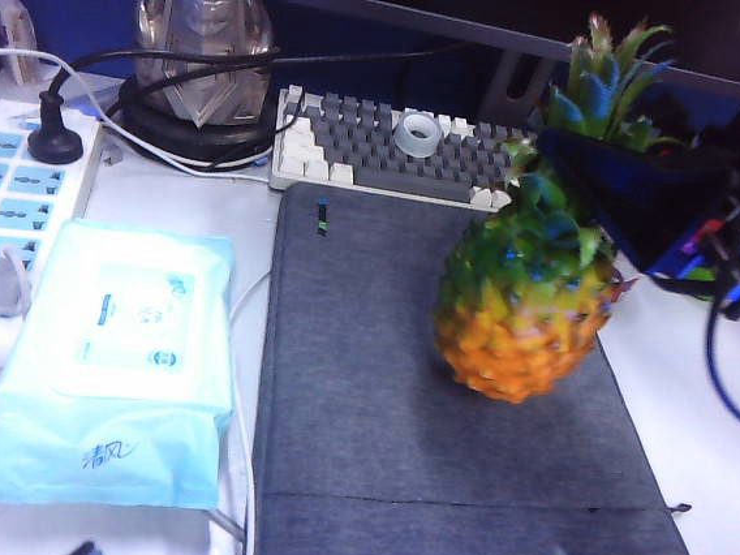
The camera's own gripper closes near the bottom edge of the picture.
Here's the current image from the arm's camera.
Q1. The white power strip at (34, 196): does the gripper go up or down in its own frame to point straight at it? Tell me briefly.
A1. Go down.

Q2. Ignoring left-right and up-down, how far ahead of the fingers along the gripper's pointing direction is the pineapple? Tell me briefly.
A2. 230 mm more.

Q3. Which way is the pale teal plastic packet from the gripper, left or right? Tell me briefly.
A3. Left for the pale teal plastic packet.

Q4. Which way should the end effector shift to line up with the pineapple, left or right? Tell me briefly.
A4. That's right.

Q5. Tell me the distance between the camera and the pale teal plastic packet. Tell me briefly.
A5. Estimated at 321 mm.

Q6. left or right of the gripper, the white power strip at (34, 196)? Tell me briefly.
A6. Should be left.

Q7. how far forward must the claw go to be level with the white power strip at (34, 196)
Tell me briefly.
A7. Approx. 357 mm.

